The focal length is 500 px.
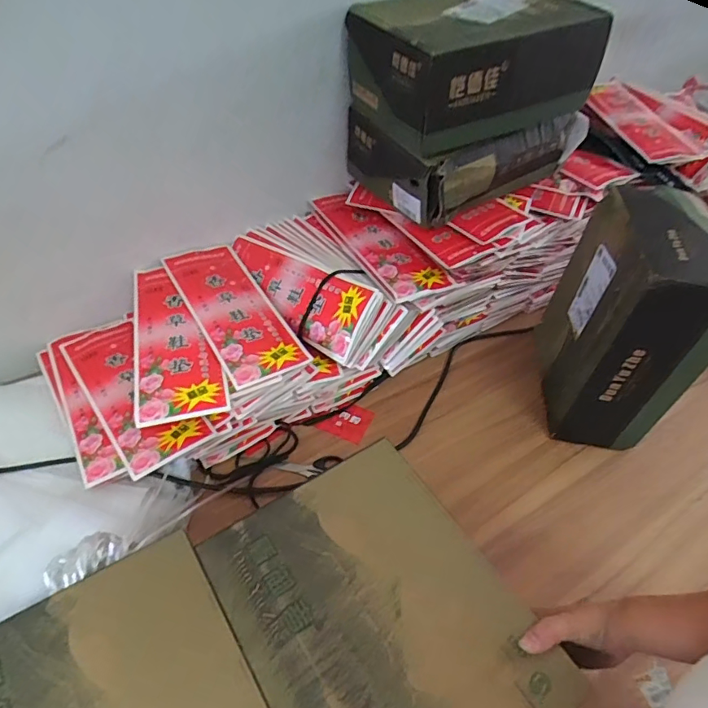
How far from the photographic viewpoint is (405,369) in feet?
2.82

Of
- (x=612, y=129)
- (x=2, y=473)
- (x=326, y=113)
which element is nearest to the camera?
(x=2, y=473)

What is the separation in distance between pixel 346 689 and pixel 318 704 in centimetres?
2.7

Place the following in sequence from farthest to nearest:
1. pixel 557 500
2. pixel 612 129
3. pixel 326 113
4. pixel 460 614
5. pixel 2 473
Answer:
pixel 612 129 > pixel 326 113 > pixel 557 500 > pixel 2 473 > pixel 460 614

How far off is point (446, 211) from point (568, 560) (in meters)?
0.53

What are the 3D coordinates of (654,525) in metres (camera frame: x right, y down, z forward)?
(0.438, 0.250, 0.712)

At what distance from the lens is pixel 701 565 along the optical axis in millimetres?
672

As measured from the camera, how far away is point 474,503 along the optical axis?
71.7 centimetres

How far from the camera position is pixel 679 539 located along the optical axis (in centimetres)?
69.7

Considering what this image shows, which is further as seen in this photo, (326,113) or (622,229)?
(326,113)

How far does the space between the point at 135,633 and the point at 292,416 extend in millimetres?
381

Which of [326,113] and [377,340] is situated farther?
[326,113]

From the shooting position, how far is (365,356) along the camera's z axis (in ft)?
2.62

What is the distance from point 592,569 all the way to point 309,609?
0.40 metres

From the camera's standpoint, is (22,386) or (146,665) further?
(22,386)

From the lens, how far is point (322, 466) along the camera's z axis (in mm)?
739

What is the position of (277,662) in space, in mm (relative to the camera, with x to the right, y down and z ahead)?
(-70, 285, 449)

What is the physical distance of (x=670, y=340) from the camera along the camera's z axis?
61.9 cm

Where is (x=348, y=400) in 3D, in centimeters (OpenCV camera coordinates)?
(-0.9, 7.8, 82.4)

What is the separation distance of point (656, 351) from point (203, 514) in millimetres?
635

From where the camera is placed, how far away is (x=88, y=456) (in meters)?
0.66

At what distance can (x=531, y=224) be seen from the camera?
81.7 centimetres

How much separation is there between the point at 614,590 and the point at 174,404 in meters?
0.62
